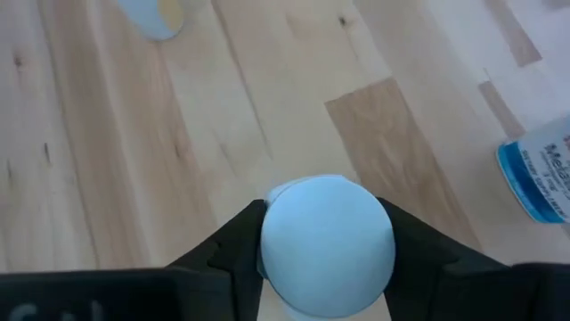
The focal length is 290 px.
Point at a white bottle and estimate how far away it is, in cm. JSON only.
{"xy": [157, 14], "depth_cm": 17.9}
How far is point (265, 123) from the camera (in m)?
0.183
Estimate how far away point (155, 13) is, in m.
0.178
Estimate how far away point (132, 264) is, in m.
0.170
